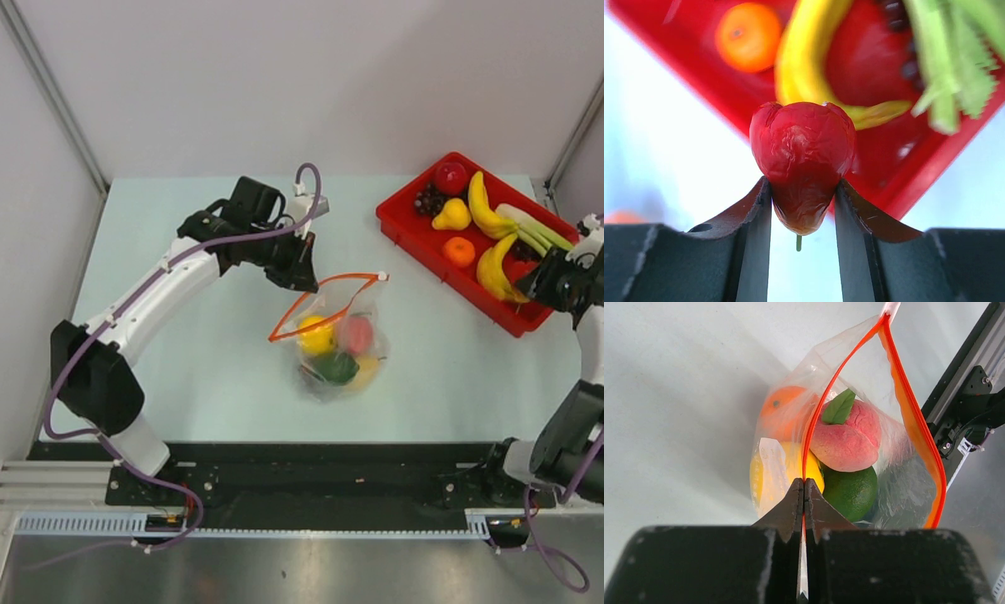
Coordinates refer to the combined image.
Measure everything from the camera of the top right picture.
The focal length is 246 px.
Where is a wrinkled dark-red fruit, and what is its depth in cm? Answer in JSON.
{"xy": [802, 141], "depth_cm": 10.6}
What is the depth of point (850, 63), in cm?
26.7
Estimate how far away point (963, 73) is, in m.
0.16
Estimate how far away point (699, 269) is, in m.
0.05
